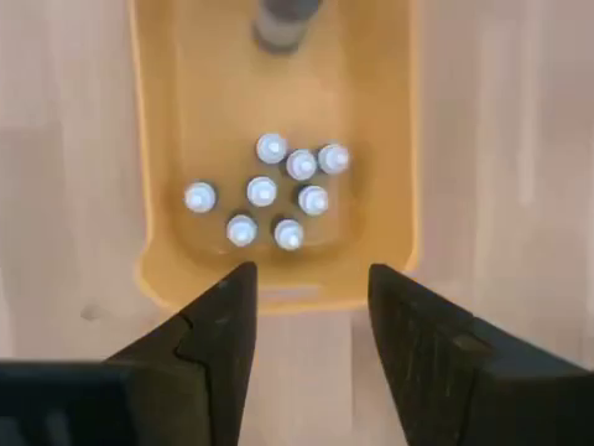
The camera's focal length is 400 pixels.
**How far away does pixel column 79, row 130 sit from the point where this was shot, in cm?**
25.4

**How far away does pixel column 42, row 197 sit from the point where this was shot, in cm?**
25.5

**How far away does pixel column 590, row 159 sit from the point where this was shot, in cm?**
30.7

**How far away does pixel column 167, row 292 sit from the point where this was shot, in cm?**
19.7

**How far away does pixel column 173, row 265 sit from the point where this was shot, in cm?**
22.0

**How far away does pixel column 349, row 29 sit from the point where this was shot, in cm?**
26.7

